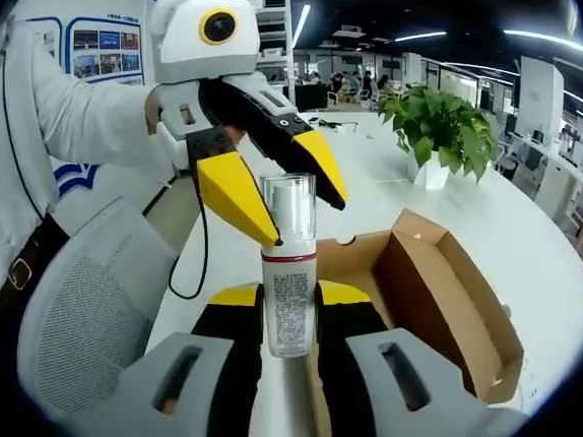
An instruction says 'move ___ from the white bottle located at column 289, row 193 to reach the potted plant located at column 443, row 132' in the camera's view. Which word would make it wrong, left or right?
left
Assuming identical actual sizes, which would cover more pixels: the white bottle located at column 289, row 193 or the potted plant located at column 443, row 132?
the white bottle
If the potted plant located at column 443, row 132 were knocked directly away from the white bottle located at column 289, row 193, would it slide toward the right or left edge of the picture?
right
For someone behind the camera facing the same way, is the brown cardboard shoe box located at column 423, row 284 on their right-hand side?
yes
